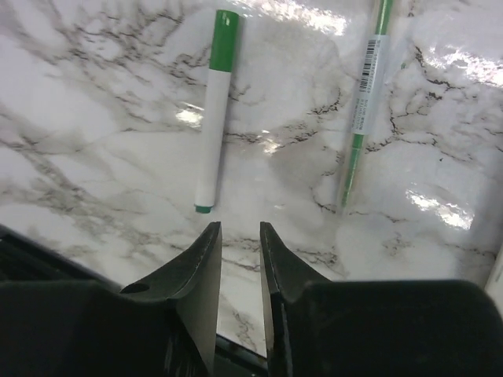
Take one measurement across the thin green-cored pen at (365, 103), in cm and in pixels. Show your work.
True size ≈ 1.1 cm
Opposite edges: (356, 102), (376, 106)
Size in pixels = sqrt((376 - 356)^2 + (106 - 102)^2) = 20 px
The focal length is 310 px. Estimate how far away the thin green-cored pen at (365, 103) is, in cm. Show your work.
Distance from the camera = focal length * true size / size in pixels = 310 * 1.1 / 20 = 17.1 cm
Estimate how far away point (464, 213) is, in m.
0.172
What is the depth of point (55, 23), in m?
0.202
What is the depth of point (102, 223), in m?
0.255
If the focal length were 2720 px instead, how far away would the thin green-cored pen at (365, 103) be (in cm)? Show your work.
Distance from the camera = focal length * true size / size in pixels = 2720 * 1.1 / 20 = 149.6 cm
